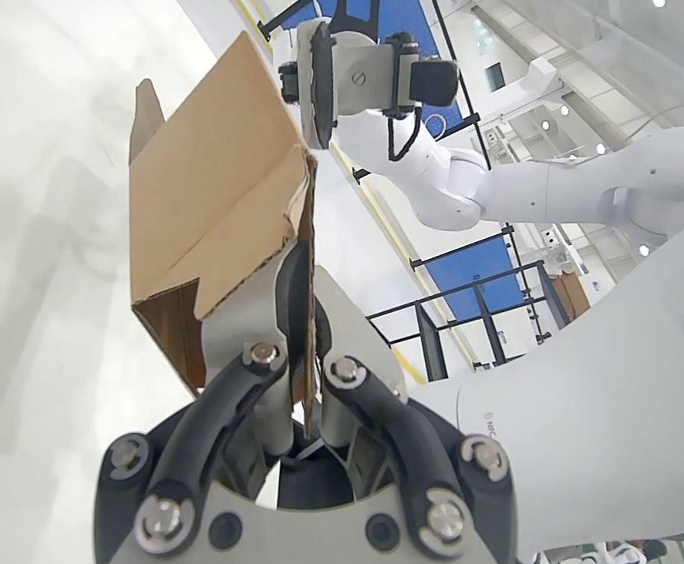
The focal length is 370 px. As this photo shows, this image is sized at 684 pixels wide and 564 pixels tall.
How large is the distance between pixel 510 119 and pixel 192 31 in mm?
5953

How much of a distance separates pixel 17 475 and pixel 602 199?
2.043 ft

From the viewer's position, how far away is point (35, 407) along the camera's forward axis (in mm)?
193

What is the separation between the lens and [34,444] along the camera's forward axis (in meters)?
0.186

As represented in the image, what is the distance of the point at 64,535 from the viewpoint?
0.185 metres

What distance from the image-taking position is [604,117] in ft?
15.342

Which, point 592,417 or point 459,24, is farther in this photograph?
point 459,24

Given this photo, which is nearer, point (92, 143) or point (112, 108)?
point (92, 143)

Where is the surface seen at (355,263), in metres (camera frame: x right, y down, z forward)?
(0.094, -0.134, 2.754)

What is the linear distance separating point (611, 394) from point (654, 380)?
0.131 feet

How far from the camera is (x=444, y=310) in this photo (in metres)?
3.783

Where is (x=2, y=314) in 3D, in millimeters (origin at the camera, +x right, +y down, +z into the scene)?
(-196, 19, 191)

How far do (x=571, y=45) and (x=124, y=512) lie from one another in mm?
6462

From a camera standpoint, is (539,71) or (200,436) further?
(539,71)

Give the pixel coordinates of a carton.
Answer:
(207,182)

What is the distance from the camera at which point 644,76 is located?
4.254 m

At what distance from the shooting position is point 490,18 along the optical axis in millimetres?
5361

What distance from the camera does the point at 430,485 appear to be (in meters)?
0.065
